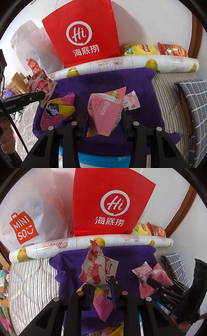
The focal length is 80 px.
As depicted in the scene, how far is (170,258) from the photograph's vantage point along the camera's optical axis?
0.30 meters

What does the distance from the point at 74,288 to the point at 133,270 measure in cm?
18.6

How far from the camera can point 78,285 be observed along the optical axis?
0.19 meters

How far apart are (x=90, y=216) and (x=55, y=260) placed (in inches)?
6.26

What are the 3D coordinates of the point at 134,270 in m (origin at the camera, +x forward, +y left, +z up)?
(0.247, -0.106, -0.042)

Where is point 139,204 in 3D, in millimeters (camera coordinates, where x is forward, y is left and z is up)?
(184, -115, 165)

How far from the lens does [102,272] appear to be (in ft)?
0.30

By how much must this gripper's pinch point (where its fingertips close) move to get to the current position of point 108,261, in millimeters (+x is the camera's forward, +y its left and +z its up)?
(10, -12, 28)

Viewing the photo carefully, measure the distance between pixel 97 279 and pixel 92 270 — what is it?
1.1 centimetres

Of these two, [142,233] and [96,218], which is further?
[142,233]

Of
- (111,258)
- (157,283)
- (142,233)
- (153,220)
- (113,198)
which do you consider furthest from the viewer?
(153,220)

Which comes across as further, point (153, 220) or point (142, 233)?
point (153, 220)

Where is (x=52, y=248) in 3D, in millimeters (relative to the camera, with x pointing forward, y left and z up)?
(184, 133, 26)

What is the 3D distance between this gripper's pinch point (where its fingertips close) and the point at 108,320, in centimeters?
10.9

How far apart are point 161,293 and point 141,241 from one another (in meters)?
0.21

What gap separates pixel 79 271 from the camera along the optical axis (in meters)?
0.21

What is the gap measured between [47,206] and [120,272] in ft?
0.90

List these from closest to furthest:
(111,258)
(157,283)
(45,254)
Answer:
(157,283) < (45,254) < (111,258)

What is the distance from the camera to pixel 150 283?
0.15 m

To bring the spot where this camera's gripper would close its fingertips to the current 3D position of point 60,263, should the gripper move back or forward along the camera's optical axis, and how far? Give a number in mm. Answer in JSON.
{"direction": "forward", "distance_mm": 49}

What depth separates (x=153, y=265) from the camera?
0.26m

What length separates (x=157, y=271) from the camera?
0.15 metres

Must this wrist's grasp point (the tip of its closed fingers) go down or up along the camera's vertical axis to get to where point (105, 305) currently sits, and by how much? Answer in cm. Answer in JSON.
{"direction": "down", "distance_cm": 5.2}

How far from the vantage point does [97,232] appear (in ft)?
0.85

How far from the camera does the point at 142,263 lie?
0.27m

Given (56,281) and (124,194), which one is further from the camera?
(56,281)
